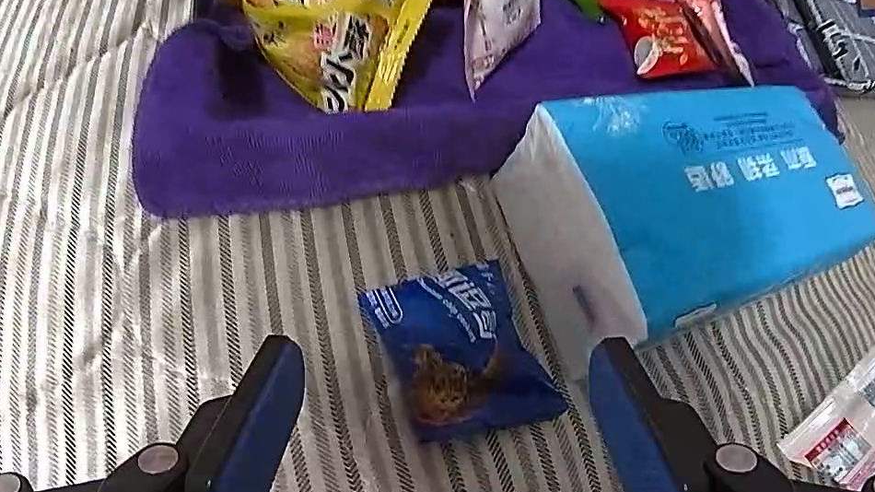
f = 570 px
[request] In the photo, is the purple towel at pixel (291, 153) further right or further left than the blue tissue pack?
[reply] Left.
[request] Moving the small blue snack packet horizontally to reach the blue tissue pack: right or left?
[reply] Right.
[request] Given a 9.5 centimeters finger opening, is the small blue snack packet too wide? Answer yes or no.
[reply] No.
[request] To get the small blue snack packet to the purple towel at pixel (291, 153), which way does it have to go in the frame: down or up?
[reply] Up.
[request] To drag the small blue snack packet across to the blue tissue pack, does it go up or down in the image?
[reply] Up.
